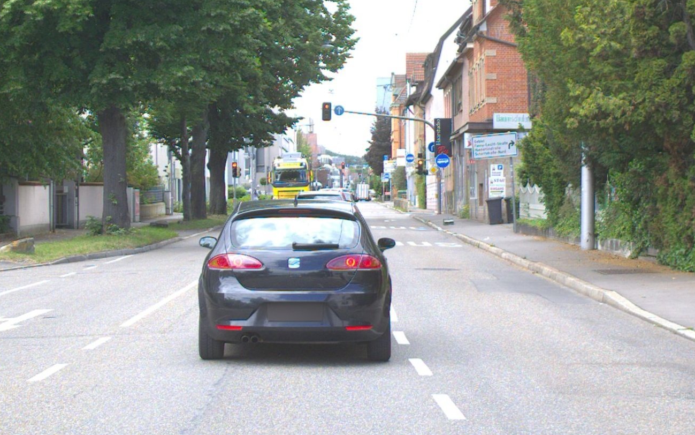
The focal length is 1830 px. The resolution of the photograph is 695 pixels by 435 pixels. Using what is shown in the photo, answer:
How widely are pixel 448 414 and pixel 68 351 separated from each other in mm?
6735

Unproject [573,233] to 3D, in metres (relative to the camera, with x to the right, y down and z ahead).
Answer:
(5.84, 0.40, 47.49)

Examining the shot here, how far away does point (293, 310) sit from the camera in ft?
50.3

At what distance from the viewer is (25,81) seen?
1951 inches

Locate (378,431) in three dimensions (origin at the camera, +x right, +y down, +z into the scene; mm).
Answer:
(200, 1367, 11801)

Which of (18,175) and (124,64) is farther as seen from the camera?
(18,175)

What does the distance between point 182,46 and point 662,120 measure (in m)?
22.8

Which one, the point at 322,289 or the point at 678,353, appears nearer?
the point at 322,289

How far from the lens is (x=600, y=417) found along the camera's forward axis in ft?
41.8

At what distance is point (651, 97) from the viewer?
2874 cm

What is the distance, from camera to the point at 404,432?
11777mm

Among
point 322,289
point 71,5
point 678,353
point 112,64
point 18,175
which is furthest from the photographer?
point 18,175

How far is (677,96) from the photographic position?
90.8 ft

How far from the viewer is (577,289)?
30.1 meters

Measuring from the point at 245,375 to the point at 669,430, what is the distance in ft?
15.0

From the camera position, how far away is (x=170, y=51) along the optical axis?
160ft

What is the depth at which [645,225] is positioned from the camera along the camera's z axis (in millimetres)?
36009

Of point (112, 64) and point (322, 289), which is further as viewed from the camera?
point (112, 64)

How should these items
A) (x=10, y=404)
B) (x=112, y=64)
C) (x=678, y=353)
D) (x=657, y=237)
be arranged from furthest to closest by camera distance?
(x=112, y=64) > (x=657, y=237) > (x=678, y=353) > (x=10, y=404)

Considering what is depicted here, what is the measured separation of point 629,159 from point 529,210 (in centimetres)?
2554

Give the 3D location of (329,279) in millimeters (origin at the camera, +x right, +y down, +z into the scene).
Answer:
(-148, 517, 15447)

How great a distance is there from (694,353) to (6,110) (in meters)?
40.0

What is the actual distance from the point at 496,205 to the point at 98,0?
32.6 metres
